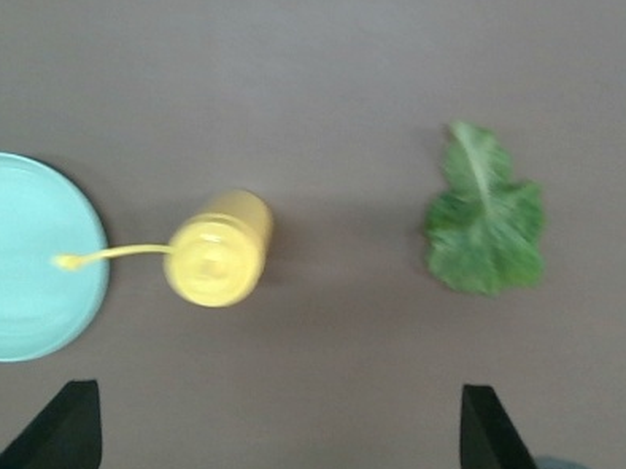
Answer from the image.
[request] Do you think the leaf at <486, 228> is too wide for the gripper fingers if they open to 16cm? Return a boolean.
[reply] False
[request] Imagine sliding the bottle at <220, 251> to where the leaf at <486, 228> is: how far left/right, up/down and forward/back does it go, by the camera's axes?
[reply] Right 22cm, up 0cm, forward 16cm.
